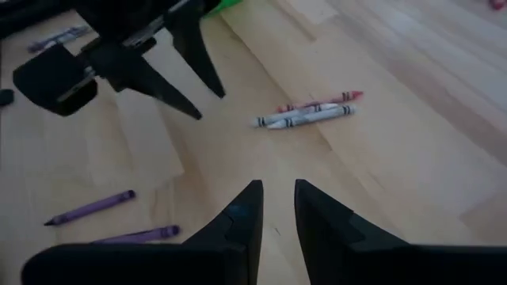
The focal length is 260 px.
Tallying items from right to left across the image, does the white crayon at (345, 110) get tallied before the purple crayon at (101, 205)?
Yes.
After turning the printed photo 360 degrees, which side of the white crayon at (345, 110) is the purple crayon at (101, 205) on, left or right?
Left.
In standard image coordinates, where y grows downward, which of the pale crayon at (349, 95) or the purple crayon at (101, 205) has the larger y value?
The purple crayon.
For someone facing the lens head-on, which arm, left or right, could reach the pale crayon at (349, 95) without crossing their body?
Left.
In a Cartesian frame with y pointing up over the image, would subtracting the y of the purple crayon at (101, 205) from the y of the pale crayon at (349, 95) give a negative or positive number?
Positive.
